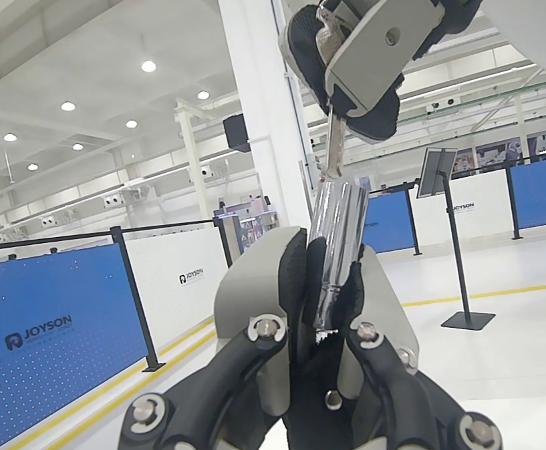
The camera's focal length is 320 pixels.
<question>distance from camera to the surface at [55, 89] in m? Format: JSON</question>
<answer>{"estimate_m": 5.8}</answer>
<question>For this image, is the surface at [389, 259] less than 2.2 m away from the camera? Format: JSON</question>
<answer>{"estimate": false}</answer>
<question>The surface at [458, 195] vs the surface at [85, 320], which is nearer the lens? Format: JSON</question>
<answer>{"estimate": "surface at [85, 320]"}</answer>
